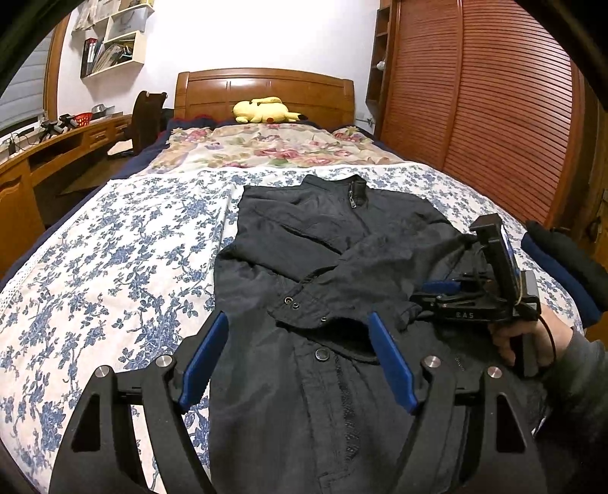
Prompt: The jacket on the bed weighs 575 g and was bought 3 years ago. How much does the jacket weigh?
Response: The jacket weighs 575 g.

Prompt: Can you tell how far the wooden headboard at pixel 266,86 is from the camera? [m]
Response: 1.393 m

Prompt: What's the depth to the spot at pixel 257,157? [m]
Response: 0.776 m

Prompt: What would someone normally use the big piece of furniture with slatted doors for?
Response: It is normally used for storing clothes and other belongings.

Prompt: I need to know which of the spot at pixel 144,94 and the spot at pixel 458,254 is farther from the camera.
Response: The spot at pixel 144,94

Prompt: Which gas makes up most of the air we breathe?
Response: Nitrogen

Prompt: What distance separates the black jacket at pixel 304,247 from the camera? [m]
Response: 0.334 m

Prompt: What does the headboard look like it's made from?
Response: Varnished wood

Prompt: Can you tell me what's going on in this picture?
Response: A dark jacket is spread out on a bed with floral covers in a bedroom, with blue-padded gripper jaws in the foreground and a hand holding a black device at the right.

